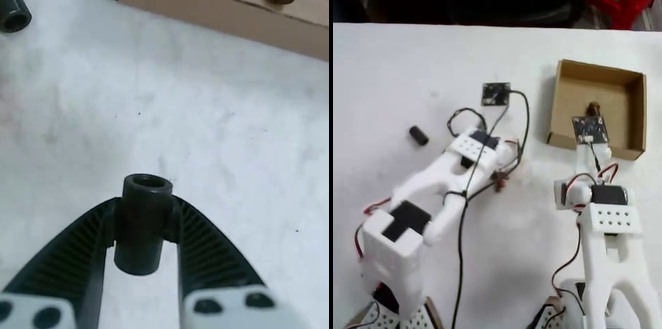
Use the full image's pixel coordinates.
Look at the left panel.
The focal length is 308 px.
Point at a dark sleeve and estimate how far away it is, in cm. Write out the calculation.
Location: (141, 247)
Edges: (139, 275), (151, 175)
Apparent span = sqrt((151 - 139)^2 + (275 - 175)^2) = 101 px
True span: about 4.0 cm
Depth = focal length * true span / apparent span = 308 * 4.0 / 101 = 12.2 cm
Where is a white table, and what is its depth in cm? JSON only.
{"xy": [254, 137], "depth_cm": 17.3}
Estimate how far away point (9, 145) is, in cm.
16.8
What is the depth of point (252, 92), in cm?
17.2
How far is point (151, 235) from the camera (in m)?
0.119
